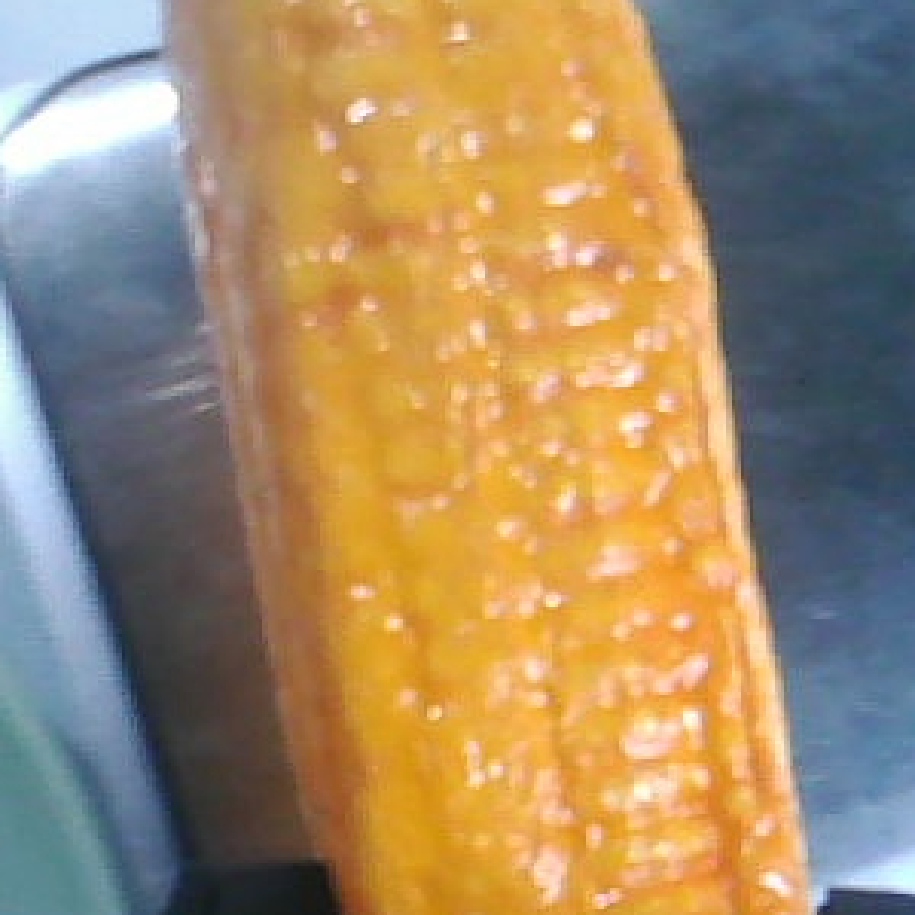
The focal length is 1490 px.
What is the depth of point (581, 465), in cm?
9.6
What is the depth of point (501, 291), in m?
0.096
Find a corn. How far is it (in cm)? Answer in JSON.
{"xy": [529, 660], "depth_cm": 9.4}
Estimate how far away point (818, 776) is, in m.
0.193
